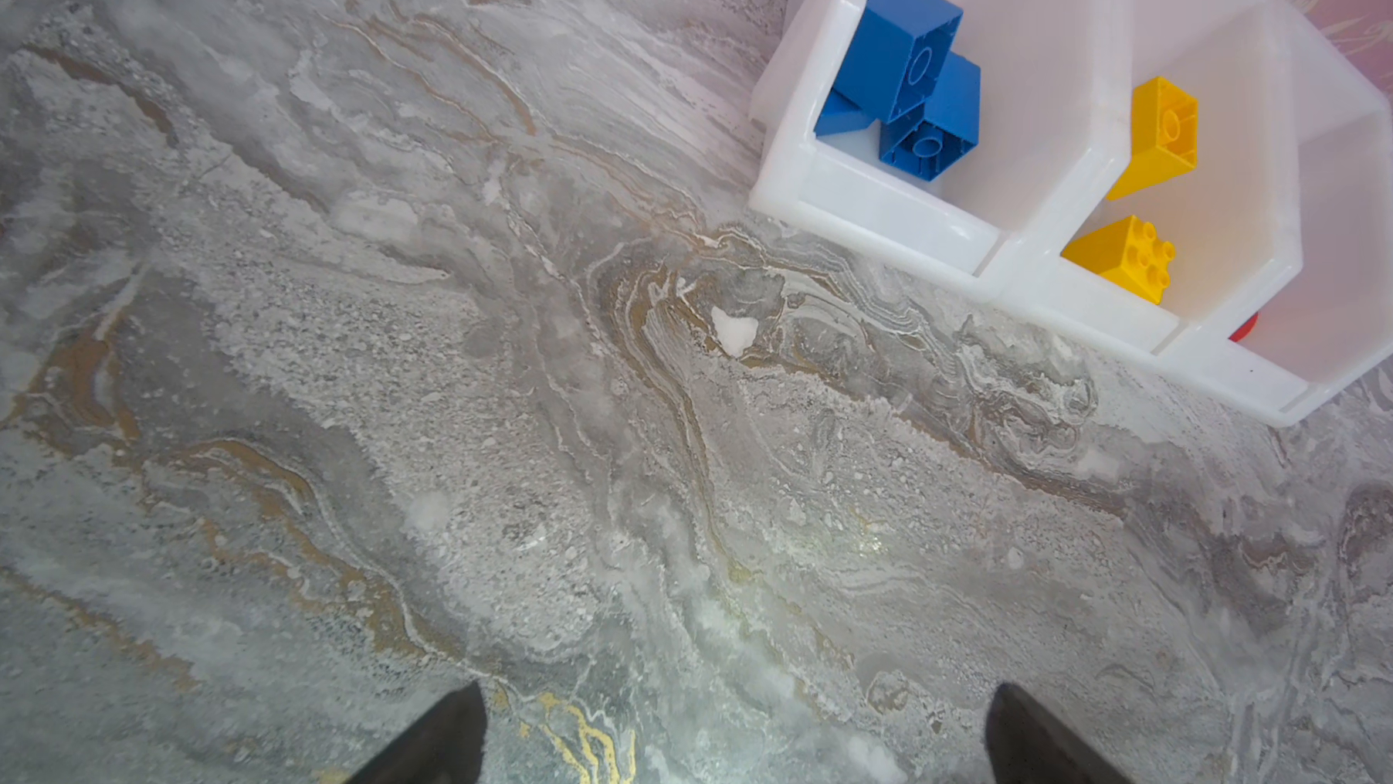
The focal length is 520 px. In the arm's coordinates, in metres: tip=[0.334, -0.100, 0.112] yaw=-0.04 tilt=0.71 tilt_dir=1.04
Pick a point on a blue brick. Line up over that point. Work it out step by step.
Blue brick: at (923, 140)
Spot straight below the gripper: (622, 610)
Offset right in the picture ~ 0.127 m
Offset up in the picture ~ 0.188 m
Picture right, in the arm's axes = (cos(yaw), sin(yaw)) = (cos(-0.04), sin(-0.04)) = (0.999, -0.040)
Picture up, in the arm's axes = (-sin(yaw), cos(yaw)) = (0.040, 0.999)
Move = offset right * picture right + offset up * picture up = 0.127 * (0.999, -0.040) + 0.188 * (0.040, 0.999) = (0.134, 0.183) m
Target = tip + move = (0.334, -0.100) + (0.134, 0.183) = (0.468, 0.083) m
Length of the move = sqrt(0.134**2 + 0.183**2) = 0.227 m
Lined up before the move (within 0.02 m)? 0.227 >= 0.02, so no
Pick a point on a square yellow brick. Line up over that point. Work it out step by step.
Square yellow brick: at (1166, 111)
Spot straight below the gripper: (622, 610)
Offset right in the picture ~ 0.229 m
Offset up in the picture ~ 0.201 m
Picture right, in the arm's axes = (cos(yaw), sin(yaw)) = (cos(-0.04), sin(-0.04)) = (0.999, -0.040)
Picture up, in the arm's axes = (-sin(yaw), cos(yaw)) = (0.040, 0.999)
Move = offset right * picture right + offset up * picture up = 0.229 * (0.999, -0.040) + 0.201 * (0.040, 0.999) = (0.237, 0.192) m
Target = tip + move = (0.334, -0.100) + (0.237, 0.192) = (0.571, 0.092) m
Length of the move = sqrt(0.237**2 + 0.192**2) = 0.305 m
Lined up before the move (within 0.02 m)? 0.305 >= 0.02, so no
